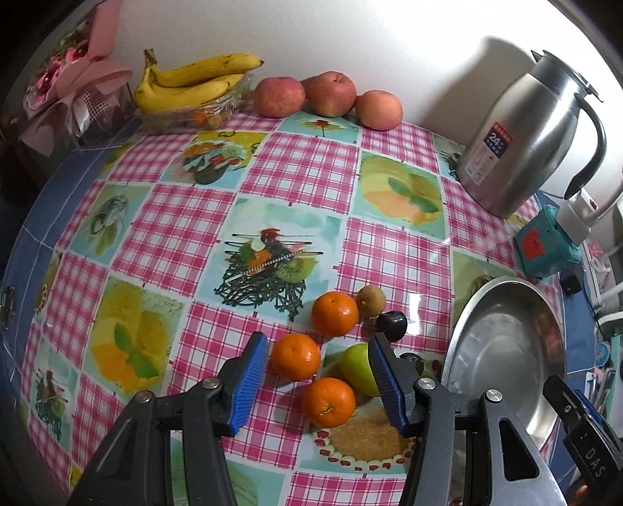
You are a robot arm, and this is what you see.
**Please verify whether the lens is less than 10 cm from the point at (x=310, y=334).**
no

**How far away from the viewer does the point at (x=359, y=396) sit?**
about 18.1 cm

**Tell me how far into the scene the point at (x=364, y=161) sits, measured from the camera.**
about 28.3 cm

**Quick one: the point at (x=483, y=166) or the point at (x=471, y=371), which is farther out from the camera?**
the point at (x=483, y=166)

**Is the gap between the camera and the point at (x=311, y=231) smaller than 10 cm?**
no

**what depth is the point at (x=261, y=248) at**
about 22.6 cm

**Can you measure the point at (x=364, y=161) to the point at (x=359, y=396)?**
about 27.1 cm

